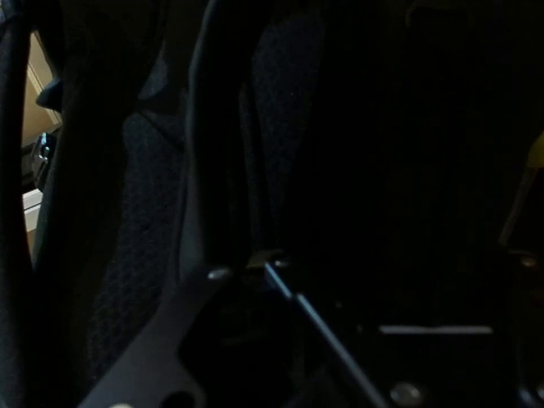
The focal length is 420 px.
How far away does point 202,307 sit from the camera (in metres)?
0.103

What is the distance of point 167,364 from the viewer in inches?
3.35

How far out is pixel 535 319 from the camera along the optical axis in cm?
8.7

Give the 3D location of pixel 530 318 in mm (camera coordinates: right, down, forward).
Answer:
(58, 26, 89)

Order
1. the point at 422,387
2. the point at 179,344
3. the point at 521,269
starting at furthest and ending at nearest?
the point at 521,269 → the point at 179,344 → the point at 422,387

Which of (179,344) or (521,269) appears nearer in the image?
(179,344)

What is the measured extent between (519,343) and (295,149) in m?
0.104

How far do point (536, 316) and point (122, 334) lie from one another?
0.139m

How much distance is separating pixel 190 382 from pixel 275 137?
0.350ft

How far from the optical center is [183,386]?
82 mm

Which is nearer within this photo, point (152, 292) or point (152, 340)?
point (152, 340)

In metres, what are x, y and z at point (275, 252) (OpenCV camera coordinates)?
(0.001, 0.015, 0.131)

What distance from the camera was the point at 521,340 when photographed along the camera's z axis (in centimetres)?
8.5

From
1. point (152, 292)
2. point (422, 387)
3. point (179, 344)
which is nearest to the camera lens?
point (422, 387)

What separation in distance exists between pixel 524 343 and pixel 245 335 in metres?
0.069

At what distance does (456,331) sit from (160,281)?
114mm

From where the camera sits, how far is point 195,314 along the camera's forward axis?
0.329 ft

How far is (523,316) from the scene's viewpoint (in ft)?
0.296

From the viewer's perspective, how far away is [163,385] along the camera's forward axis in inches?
3.16

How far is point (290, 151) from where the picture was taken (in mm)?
164

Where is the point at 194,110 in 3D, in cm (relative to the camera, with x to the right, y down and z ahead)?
(-2.7, -3.3, 14.7)

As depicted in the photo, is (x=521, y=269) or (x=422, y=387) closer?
(x=422, y=387)

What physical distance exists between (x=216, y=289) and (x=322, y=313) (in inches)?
1.31
